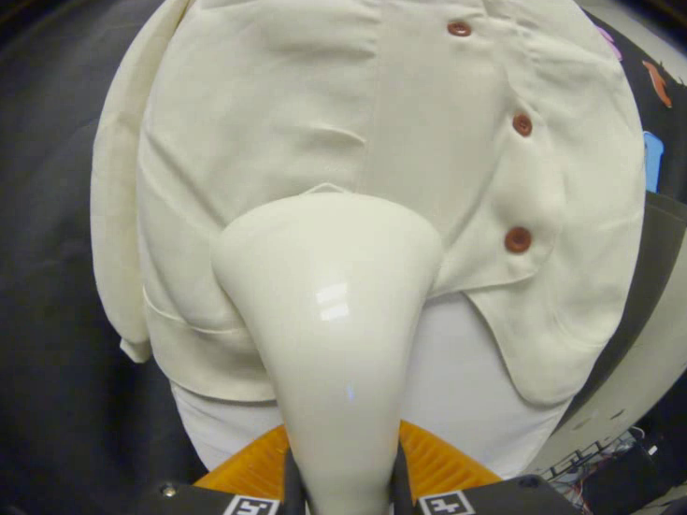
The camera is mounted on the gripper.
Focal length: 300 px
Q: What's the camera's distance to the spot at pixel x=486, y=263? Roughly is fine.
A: 15 centimeters
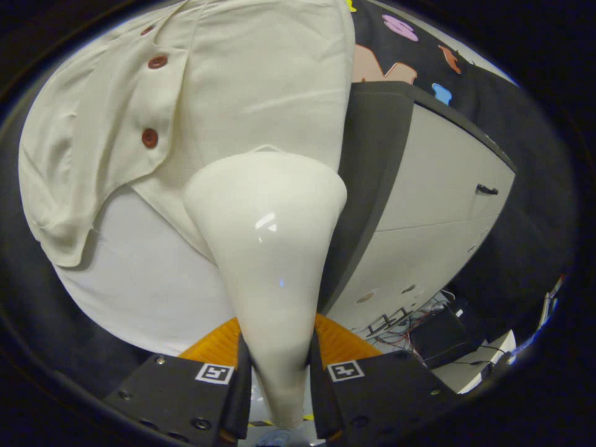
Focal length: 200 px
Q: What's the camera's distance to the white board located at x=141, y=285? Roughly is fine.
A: 14 centimeters
